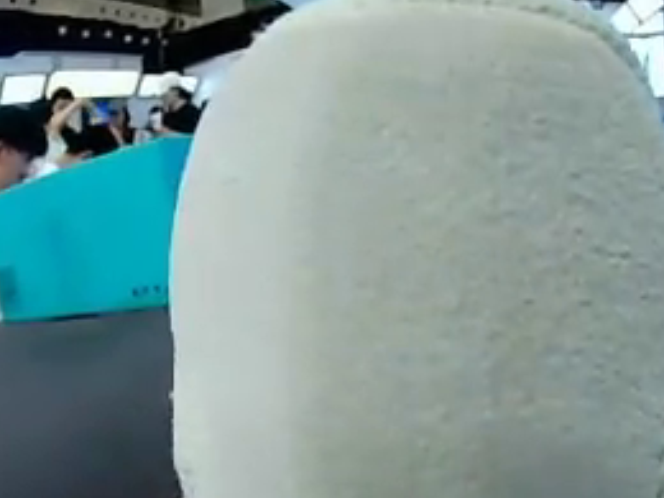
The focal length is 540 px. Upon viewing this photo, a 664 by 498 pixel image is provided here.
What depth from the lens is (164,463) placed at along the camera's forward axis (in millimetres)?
210

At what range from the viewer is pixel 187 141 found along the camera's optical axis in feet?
1.461

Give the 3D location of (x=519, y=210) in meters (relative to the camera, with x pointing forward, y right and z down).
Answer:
(0.042, 0.015, -0.003)

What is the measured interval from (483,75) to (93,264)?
488 millimetres

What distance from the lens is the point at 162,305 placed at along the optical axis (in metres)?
0.454

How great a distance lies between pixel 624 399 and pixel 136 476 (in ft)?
0.694

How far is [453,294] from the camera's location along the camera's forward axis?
0.138 feet

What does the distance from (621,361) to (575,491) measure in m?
0.012

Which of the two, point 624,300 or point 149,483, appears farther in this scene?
point 149,483

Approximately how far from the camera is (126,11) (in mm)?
7024

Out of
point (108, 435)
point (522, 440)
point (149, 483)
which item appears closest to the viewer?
point (522, 440)

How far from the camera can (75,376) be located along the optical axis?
13.07 inches

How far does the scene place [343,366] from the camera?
0.145 feet

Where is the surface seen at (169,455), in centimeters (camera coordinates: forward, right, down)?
(21.5, -7.5, 8.4)

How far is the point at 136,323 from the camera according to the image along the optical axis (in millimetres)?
431

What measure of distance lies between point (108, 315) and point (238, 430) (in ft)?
1.545

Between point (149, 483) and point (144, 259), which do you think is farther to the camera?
point (144, 259)

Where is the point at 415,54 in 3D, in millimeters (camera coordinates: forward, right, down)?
(44, 6, -17)

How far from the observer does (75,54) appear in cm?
657.9

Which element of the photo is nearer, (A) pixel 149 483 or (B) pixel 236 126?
(B) pixel 236 126

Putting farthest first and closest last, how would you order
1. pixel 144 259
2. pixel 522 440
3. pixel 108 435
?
1. pixel 144 259
2. pixel 108 435
3. pixel 522 440

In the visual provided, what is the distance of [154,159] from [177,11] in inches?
303.60

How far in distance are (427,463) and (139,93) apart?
7895 mm
